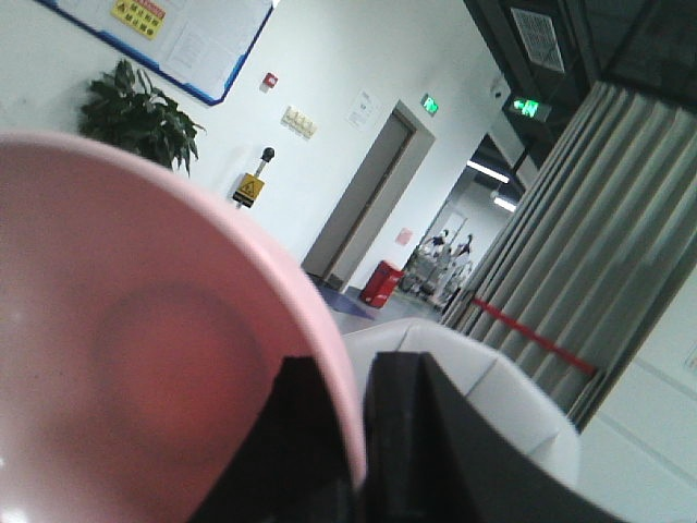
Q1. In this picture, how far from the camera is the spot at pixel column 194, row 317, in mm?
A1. I'd say 152 mm.

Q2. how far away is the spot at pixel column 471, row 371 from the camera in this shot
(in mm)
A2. The camera is 953 mm from the spot at pixel column 471, row 371.

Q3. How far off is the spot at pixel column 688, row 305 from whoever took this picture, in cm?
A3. About 260.2 cm from the camera.

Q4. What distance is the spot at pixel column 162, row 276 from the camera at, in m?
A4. Approximately 0.145 m.

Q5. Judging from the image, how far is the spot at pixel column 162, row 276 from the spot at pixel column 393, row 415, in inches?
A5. About 3.2 in.

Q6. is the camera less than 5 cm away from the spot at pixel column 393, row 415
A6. No.

